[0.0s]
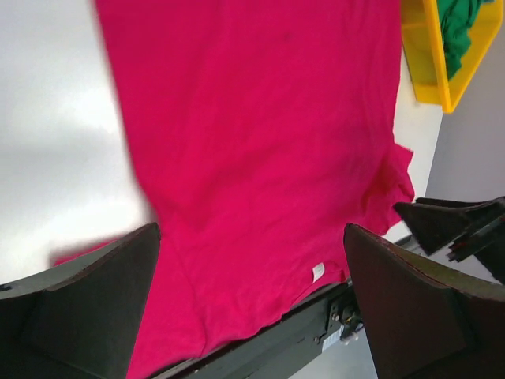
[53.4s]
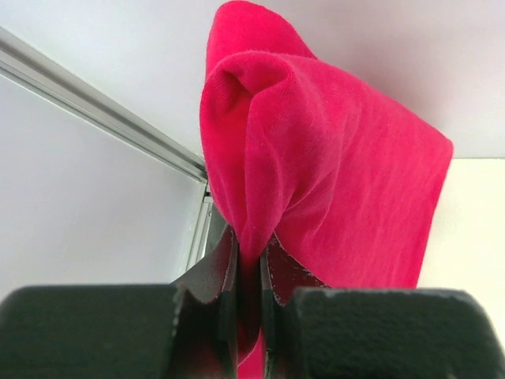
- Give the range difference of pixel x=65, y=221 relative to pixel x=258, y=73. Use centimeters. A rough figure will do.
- 24 centimeters
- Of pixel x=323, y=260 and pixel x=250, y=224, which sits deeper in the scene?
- pixel x=323, y=260
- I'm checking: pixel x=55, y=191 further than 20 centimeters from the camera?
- yes
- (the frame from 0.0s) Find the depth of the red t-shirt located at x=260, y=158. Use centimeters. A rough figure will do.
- 35 centimeters
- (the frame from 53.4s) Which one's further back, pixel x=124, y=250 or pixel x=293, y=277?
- pixel x=124, y=250
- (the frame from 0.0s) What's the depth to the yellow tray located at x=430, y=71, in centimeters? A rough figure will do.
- 50 centimeters
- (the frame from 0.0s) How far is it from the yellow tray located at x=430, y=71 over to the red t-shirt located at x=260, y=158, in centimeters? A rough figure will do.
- 36 centimeters
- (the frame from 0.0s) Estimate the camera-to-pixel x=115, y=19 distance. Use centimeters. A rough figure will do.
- 23 centimeters
